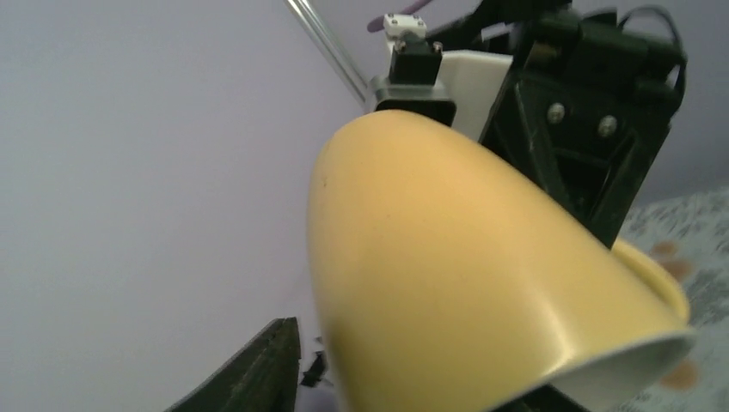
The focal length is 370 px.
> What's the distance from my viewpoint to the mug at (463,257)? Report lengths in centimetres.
approx. 7.6 cm
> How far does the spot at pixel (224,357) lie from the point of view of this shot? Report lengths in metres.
approx. 0.457 m
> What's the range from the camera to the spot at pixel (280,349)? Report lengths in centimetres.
approx. 7.4 cm
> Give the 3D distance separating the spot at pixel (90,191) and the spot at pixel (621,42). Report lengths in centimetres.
approx. 48.6 cm
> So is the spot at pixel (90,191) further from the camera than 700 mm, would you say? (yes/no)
no
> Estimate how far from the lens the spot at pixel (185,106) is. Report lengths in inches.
approx. 19.9 in
